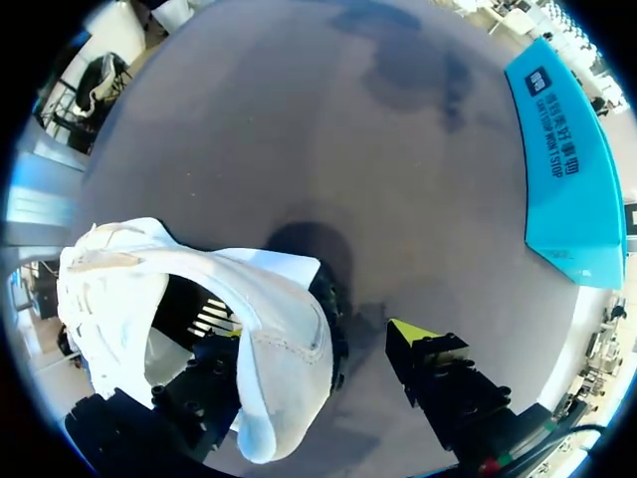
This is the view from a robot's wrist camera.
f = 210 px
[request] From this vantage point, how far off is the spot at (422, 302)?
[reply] Approximately 6.4in.
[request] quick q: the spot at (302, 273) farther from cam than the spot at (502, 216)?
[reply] No.
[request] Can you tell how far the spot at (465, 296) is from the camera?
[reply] Approximately 6.5in.
